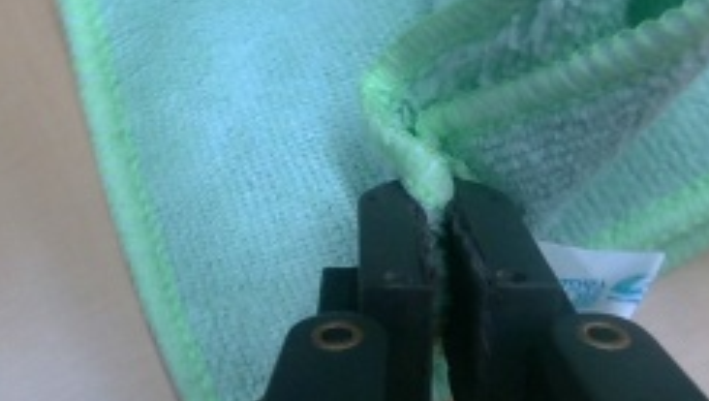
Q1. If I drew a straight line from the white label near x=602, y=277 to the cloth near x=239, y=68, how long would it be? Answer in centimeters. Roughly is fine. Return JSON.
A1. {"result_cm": 8}

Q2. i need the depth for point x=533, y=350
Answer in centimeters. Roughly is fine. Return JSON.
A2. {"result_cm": 7}

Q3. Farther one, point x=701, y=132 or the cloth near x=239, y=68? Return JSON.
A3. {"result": "cloth near x=239, y=68"}

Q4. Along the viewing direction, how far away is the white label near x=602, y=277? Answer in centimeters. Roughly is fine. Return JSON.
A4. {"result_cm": 10}

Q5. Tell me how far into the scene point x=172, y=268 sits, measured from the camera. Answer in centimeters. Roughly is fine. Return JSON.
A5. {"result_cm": 12}

